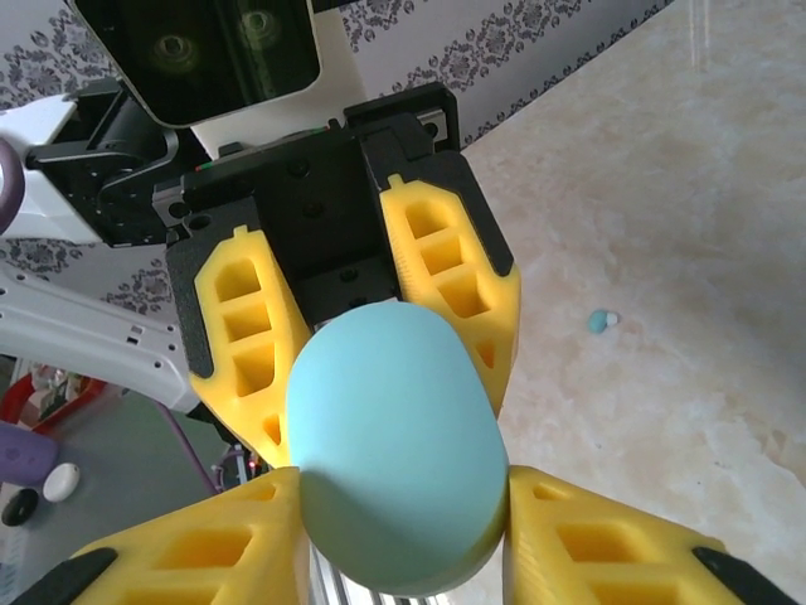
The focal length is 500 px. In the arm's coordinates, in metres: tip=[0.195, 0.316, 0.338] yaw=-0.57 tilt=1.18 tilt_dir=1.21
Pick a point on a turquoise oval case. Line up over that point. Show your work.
Turquoise oval case: pixel (396, 441)
Where the gripper would land: (406, 495)
Error right in the image: about 0.004 m
Error up in the image: about 0.005 m
Image right, in the arm's axes = (cos(yaw), sin(yaw)) = (cos(-0.57), sin(-0.57)) = (0.842, -0.540)
Image up, in the arm's axes = (-sin(yaw), cos(yaw)) = (0.540, 0.842)
Move = error right * image right + error up * image up = 0.004 * (0.842, -0.540) + 0.005 * (0.540, 0.842) = (0.006, 0.002) m
New position = tip + move = (0.195, 0.316) + (0.006, 0.002) = (0.201, 0.318) m
Length of the move = sqrt(0.006^2 + 0.002^2) = 0.006 m
Lined up to begin with (within 0.02 m)? 0.006 < 0.02, so yes
